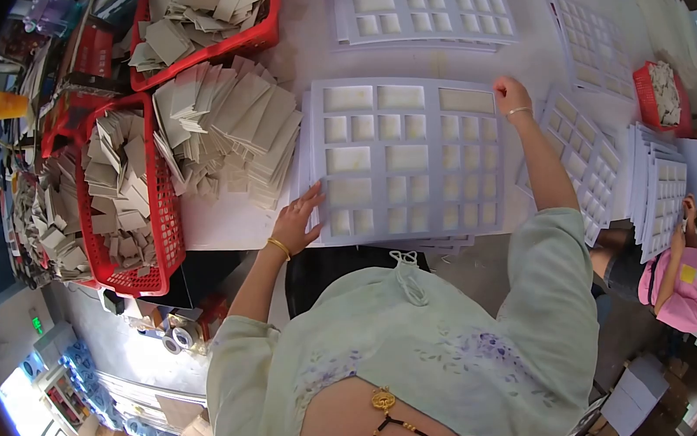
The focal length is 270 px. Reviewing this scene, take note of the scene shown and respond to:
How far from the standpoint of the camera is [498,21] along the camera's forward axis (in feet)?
1.463

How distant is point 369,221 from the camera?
566 mm

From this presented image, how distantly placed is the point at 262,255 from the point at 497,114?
0.588 metres

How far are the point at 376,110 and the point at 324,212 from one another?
0.789 ft

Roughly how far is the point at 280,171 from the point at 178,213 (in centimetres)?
32.7

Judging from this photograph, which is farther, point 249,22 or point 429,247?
point 429,247

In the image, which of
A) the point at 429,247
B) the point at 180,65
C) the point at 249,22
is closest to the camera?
the point at 180,65

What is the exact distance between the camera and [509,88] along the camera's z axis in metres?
0.421

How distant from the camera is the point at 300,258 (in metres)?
0.813

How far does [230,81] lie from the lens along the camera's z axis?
0.446 metres

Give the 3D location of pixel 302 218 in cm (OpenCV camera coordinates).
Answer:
(-9.1, 0.0, 52.5)

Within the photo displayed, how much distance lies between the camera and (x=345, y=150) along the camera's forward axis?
0.543m

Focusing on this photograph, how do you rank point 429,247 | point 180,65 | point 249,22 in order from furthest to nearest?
point 429,247, point 249,22, point 180,65

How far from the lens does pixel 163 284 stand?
19.49 inches

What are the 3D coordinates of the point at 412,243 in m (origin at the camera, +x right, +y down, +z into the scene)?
(0.150, 0.060, 0.622)

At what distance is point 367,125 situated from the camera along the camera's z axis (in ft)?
1.728

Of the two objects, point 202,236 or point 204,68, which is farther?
point 202,236

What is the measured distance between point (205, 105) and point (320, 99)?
9.33 inches

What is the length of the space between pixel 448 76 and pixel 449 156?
220 mm

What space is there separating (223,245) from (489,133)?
2.339ft

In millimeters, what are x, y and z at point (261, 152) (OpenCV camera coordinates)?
(-185, -136, 533)

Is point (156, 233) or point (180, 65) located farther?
point (156, 233)

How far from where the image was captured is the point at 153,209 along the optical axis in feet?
1.569
